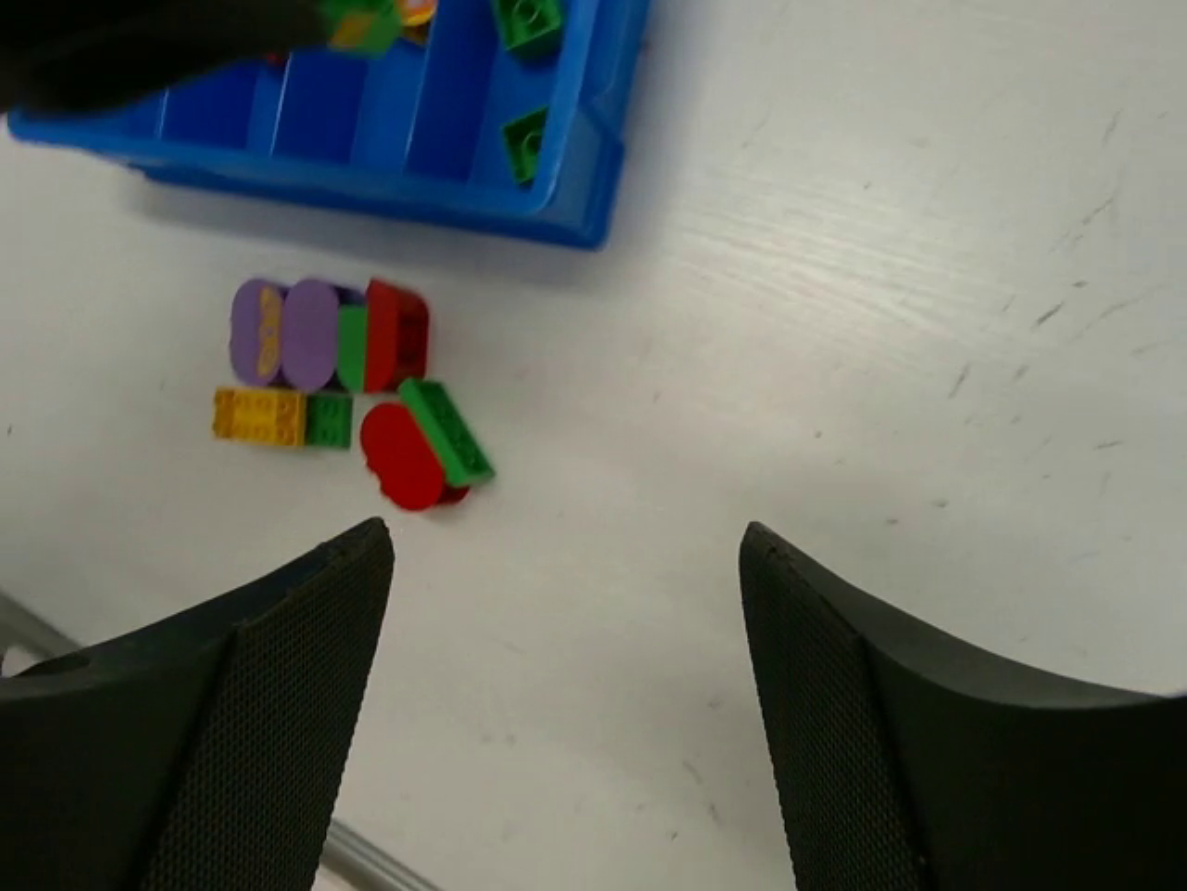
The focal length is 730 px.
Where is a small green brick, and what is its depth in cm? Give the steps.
Location: (459, 453)
Edges: (411, 378), (474, 481)
Apparent size = √((474 − 411)² + (481 − 378)²) = 121 px
True size ≈ 6.6 cm
Distance from the camera = focal length × true size / apparent size = 730 × 6.6 / 121 = 39.8 cm
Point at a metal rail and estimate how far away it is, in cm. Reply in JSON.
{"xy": [353, 858], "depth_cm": 44.5}
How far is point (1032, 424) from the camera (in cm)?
31.6
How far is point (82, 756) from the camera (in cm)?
6.0
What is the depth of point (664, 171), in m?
0.368
